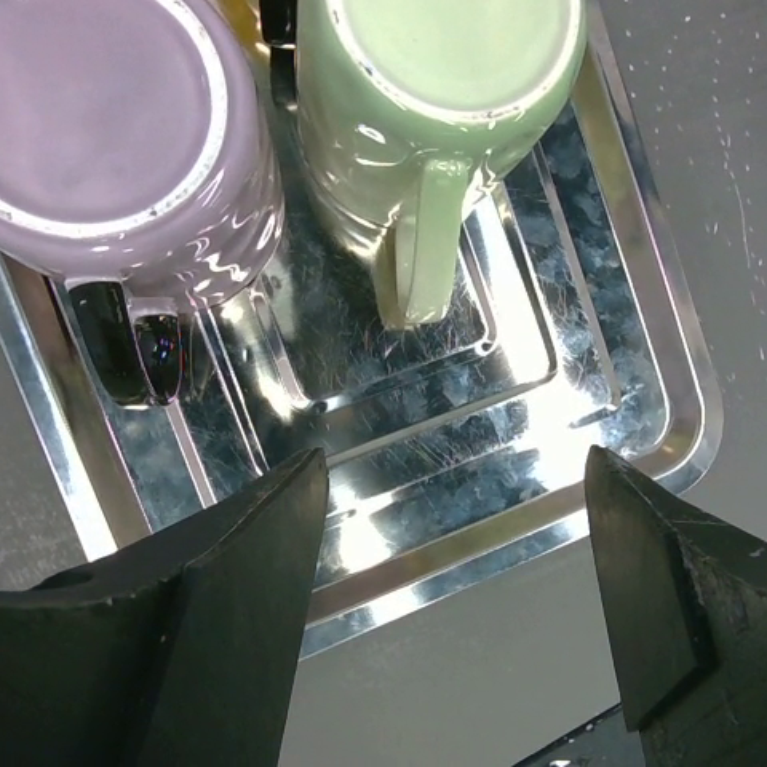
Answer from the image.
Q1. The stepped stainless-steel tray at x=457, y=424 stays where it is. Does the mug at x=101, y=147 need to be moved left or right to reach it?
A1. right

Q2. Does the stepped stainless-steel tray at x=457, y=424 lie closer to the camera than the mug, or farther from it?
A2. farther

